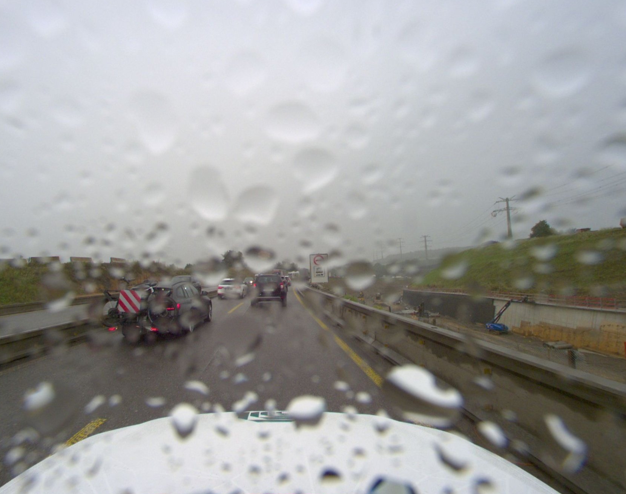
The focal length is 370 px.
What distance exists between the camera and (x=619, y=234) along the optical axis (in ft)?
220

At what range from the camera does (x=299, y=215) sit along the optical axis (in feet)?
83.7

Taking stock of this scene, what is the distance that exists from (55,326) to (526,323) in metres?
68.7

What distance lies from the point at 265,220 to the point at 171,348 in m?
17.9

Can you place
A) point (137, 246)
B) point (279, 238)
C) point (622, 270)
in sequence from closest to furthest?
point (137, 246)
point (279, 238)
point (622, 270)

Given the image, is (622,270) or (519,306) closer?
(622,270)

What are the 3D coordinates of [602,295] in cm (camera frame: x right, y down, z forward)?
(3658, 648, 5279)

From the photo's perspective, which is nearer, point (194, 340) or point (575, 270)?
point (194, 340)

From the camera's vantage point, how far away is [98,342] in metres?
7.03

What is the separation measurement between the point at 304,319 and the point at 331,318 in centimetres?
181

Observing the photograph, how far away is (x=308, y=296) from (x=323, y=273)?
4.56 metres

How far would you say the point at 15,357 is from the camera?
612 centimetres

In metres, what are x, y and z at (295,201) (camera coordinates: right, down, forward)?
(-1.46, -3.07, 25.40)

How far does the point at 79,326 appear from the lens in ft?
22.7

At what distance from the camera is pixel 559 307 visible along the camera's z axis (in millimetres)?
55793

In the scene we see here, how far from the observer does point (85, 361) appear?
6.80 m

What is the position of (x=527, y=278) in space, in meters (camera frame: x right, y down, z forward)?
(39.59, 6.14, 75.63)

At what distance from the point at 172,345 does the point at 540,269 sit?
81.1m

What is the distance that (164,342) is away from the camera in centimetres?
751

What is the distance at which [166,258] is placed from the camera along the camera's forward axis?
782 centimetres

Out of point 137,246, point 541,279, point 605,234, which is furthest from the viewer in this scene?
point 605,234

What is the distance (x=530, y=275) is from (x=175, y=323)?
81.1 meters

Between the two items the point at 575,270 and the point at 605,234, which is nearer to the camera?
the point at 575,270
